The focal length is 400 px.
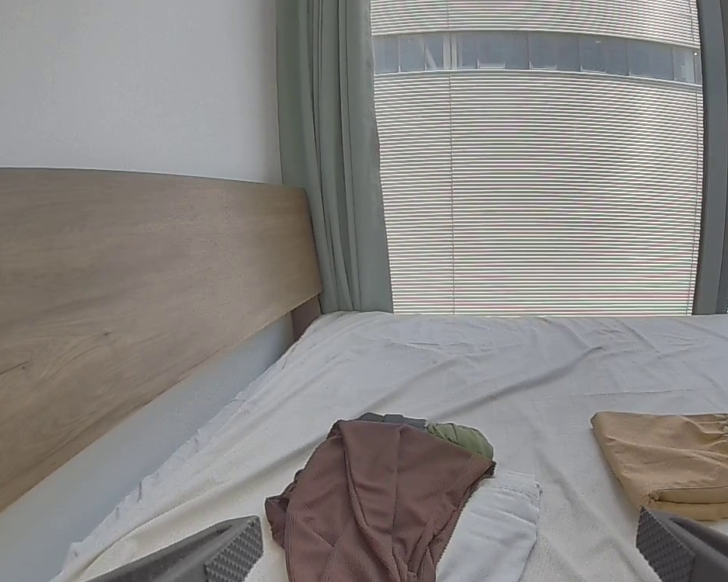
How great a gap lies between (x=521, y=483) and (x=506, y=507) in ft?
0.20

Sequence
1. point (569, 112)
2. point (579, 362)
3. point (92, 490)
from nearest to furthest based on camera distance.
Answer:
point (92, 490)
point (579, 362)
point (569, 112)

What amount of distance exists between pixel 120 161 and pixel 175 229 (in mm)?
167

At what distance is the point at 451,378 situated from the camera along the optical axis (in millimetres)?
897

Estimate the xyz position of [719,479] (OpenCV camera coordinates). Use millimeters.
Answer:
(473, 256, 375)

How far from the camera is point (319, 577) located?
34.9 cm

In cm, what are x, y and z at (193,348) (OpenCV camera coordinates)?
(-35.2, 11.2, 80.8)

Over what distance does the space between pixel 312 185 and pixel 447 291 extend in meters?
0.65

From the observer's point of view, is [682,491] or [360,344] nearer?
[682,491]

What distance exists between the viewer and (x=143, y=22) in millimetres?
725

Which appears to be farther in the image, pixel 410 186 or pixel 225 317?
pixel 410 186

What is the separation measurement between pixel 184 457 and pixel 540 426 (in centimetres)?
63.5

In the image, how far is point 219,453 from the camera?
64.9cm

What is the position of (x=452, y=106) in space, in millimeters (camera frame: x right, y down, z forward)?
(317, -708, 1443)

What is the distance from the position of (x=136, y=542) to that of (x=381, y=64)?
161.8cm

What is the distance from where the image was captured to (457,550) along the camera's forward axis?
14.73 inches

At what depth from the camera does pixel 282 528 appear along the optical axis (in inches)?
17.92

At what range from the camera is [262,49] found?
128.7 centimetres

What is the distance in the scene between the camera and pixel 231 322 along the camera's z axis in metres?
0.96

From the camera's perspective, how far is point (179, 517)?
19.21 inches

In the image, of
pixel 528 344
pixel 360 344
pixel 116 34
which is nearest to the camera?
pixel 116 34

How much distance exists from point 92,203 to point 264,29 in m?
1.03

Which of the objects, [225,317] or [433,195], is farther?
[433,195]
